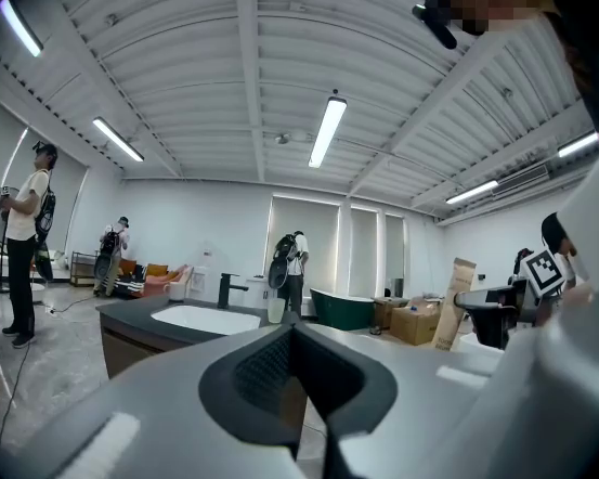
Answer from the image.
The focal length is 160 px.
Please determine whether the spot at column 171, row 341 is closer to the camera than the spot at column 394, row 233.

Yes.

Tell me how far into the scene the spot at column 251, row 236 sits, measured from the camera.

Around 3.32 m.

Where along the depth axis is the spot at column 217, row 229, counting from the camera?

Around 3.21 m.

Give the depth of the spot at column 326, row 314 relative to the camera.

Around 2.69 m.

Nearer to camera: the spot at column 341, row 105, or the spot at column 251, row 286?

The spot at column 341, row 105.

